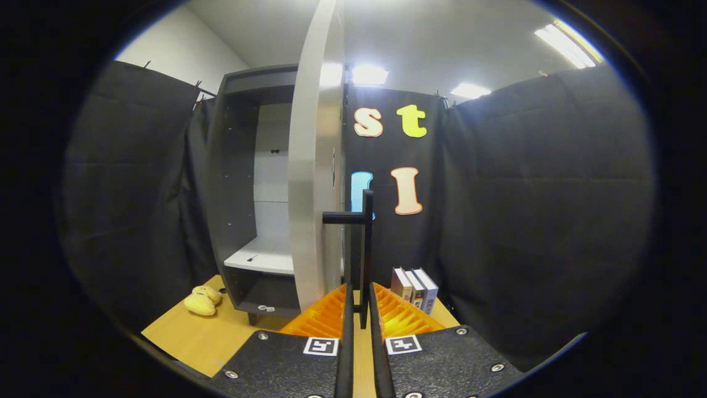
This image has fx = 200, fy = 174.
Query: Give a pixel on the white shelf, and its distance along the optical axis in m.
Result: column 263, row 256, 0.560 metres
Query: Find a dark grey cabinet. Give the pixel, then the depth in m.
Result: column 238, row 173, 0.599 metres
